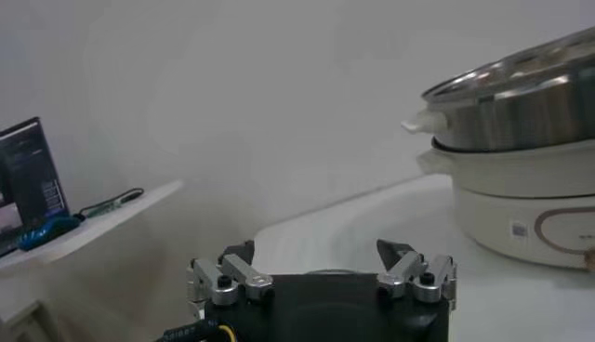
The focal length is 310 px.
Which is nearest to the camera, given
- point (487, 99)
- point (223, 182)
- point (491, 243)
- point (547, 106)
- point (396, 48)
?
point (547, 106)

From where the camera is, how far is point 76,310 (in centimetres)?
97.2

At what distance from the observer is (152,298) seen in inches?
36.52

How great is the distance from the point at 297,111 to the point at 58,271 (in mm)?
898

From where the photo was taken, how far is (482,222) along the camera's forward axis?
381 mm

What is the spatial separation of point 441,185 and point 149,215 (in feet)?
2.486

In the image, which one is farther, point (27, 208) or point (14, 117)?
point (14, 117)

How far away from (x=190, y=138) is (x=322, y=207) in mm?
381

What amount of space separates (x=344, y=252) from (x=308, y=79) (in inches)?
15.99

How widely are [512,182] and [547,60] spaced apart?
275 millimetres

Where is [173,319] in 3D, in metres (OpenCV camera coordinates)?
(-0.394, 0.450, 0.939)

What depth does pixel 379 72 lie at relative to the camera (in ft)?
2.302

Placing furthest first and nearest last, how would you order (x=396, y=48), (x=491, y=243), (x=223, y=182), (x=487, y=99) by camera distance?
1. (x=223, y=182)
2. (x=396, y=48)
3. (x=491, y=243)
4. (x=487, y=99)

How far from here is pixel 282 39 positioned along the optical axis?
2.302 ft

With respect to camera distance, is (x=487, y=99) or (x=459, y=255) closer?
(x=487, y=99)

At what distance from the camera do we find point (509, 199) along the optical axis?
0.334 metres

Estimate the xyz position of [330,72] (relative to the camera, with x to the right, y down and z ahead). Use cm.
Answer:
(7.0, -23.7, 71.0)

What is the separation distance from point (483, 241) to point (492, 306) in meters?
0.096

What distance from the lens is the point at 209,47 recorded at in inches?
28.29

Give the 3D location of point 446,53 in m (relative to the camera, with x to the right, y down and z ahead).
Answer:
(0.328, -0.270, 0.680)

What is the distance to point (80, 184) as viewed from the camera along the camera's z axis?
2.759ft

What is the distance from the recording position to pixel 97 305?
95.8cm

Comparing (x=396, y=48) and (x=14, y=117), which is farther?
(x=14, y=117)
